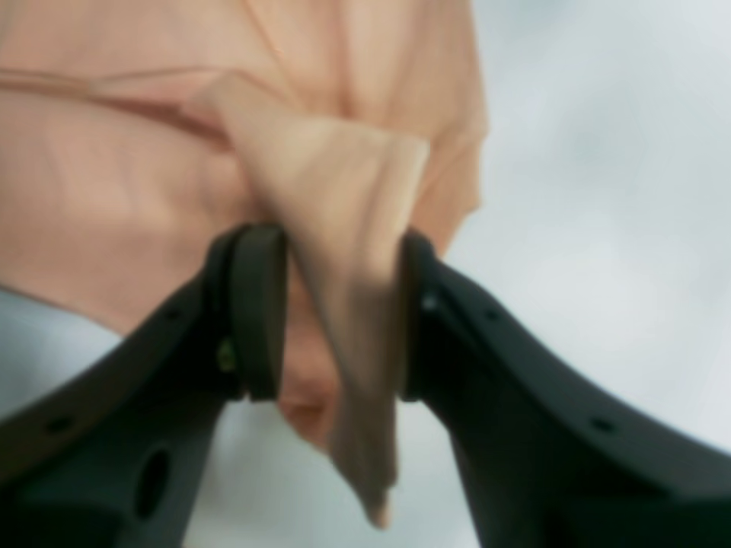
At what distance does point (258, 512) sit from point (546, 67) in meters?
0.236

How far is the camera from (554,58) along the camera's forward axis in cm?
15.8

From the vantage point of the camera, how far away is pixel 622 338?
16.9 cm

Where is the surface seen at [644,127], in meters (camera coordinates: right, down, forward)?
(0.100, -0.053, 0.157)

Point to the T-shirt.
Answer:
(74, 173)

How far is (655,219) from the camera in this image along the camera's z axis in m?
0.161

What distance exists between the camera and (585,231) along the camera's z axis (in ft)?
0.543

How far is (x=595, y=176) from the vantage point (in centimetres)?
16.2

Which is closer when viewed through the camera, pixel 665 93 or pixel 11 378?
pixel 665 93

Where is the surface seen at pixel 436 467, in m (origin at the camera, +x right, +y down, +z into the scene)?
(0.031, 0.086, 0.188)

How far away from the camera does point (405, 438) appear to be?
0.617 feet

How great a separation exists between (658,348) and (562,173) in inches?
3.01

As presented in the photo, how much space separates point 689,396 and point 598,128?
0.355 feet

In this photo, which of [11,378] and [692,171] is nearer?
[692,171]

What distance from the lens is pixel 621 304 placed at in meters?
0.168

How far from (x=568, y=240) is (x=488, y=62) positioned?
0.243ft

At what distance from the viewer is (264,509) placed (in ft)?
0.677
